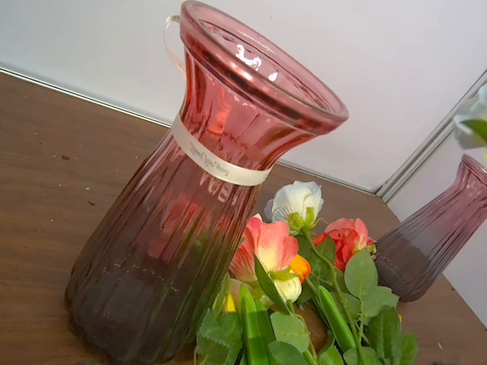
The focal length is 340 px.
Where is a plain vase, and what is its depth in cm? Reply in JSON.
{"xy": [158, 251], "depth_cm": 19.6}
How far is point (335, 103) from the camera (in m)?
0.19
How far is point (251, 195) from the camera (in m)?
0.20
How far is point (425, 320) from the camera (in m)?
0.53
